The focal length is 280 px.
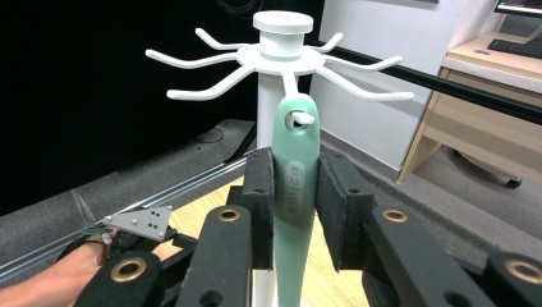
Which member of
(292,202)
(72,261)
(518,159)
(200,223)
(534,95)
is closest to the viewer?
(292,202)

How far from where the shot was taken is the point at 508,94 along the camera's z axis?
108.7 cm

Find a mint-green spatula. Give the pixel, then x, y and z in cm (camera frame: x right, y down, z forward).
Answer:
(294, 136), at (0.8, -0.6, 9.5)

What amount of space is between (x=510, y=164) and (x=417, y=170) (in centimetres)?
53.5

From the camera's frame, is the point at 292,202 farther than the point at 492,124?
No

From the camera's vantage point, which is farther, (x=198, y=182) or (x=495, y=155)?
(x=198, y=182)

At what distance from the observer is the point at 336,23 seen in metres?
1.508

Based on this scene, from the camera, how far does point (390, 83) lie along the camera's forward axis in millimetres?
1418

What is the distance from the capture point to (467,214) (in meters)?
1.419

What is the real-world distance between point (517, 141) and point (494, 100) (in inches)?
17.06

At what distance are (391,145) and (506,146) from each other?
1.652 ft

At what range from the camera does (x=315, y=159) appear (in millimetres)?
101

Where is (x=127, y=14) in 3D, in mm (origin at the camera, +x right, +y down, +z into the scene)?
(-603, -590, 1163)

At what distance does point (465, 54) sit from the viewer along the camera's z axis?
1155 mm

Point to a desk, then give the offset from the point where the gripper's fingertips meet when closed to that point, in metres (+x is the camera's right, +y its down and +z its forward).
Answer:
(482, 124), offset (0.929, -0.139, 1.101)

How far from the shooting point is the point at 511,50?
118.3 centimetres

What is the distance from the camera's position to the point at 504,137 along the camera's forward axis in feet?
3.847

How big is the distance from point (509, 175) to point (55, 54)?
91.23 inches

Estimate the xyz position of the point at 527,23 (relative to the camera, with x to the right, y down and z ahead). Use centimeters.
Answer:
(136.0, -69.0, 146.1)
